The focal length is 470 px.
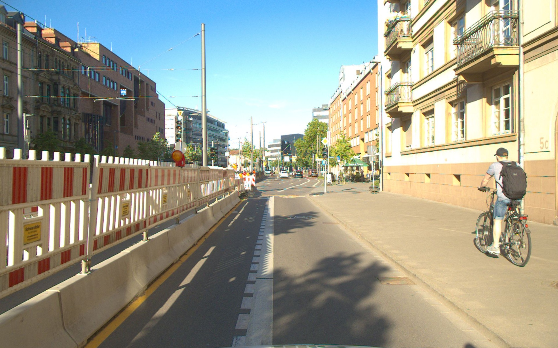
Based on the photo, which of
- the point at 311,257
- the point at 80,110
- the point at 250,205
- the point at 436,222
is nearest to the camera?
the point at 311,257

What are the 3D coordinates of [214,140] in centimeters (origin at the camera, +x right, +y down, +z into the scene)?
(-495, -207, 3335)

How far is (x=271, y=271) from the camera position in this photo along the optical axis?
7277mm

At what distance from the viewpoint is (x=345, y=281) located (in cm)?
673

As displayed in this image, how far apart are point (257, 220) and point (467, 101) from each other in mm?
9058

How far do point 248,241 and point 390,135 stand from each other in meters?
22.0

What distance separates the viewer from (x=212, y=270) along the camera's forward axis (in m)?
7.27

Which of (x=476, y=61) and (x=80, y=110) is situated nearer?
(x=476, y=61)

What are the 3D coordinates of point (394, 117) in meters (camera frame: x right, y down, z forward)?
(6.71, -3.12, 28.44)

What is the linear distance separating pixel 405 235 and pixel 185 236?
488 cm

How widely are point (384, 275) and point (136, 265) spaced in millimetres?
3595

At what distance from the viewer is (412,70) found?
80.4 ft

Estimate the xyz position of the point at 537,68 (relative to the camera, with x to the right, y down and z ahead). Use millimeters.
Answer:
(6863, -2649, 12667)

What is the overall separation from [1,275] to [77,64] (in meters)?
70.7

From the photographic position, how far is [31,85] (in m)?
54.7

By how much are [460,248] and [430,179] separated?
46.6 feet

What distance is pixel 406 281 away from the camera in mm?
6824

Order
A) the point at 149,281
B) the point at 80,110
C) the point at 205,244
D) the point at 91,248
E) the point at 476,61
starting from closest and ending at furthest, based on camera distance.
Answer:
the point at 91,248, the point at 149,281, the point at 205,244, the point at 476,61, the point at 80,110

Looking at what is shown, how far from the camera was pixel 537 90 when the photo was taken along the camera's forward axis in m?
12.6

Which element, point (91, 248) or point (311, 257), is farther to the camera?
point (311, 257)

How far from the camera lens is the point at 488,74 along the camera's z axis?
15.6 metres

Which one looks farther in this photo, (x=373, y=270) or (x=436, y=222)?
(x=436, y=222)

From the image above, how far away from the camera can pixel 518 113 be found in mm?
13727
